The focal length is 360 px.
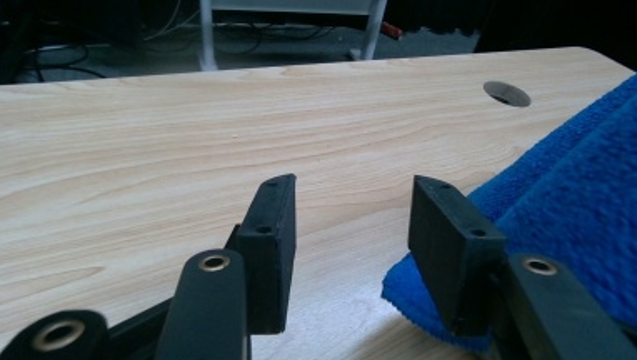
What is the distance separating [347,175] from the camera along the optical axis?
0.248 meters

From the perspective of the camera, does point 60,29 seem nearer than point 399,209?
No

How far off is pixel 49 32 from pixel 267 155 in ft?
5.821

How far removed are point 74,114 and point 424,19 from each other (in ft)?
7.903

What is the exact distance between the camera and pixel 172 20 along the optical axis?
1.643 m

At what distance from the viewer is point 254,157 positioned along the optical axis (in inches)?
9.75

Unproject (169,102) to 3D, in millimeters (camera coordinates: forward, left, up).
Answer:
(277, 114, 59)

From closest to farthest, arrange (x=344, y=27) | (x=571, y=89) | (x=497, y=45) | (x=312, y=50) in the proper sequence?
(x=571, y=89)
(x=497, y=45)
(x=312, y=50)
(x=344, y=27)

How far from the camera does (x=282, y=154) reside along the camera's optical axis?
9.99 inches

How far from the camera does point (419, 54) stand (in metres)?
2.098

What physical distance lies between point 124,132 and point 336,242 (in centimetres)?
16.2

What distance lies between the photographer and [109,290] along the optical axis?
0.549 feet

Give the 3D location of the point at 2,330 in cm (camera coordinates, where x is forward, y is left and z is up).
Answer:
(14.9, 13.1, -6.3)

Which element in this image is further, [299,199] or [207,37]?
[207,37]

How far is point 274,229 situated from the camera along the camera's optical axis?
0.077 metres

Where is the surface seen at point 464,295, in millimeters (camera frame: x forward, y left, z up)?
(76, -31, -25)

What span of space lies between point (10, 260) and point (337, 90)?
0.836ft

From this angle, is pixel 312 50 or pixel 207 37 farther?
pixel 312 50

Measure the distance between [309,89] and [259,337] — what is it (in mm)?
220

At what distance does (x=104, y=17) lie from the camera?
1260 millimetres

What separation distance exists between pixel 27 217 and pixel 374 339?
0.189 metres

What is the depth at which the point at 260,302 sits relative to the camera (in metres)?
0.079

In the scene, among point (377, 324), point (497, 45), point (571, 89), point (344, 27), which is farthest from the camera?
point (344, 27)
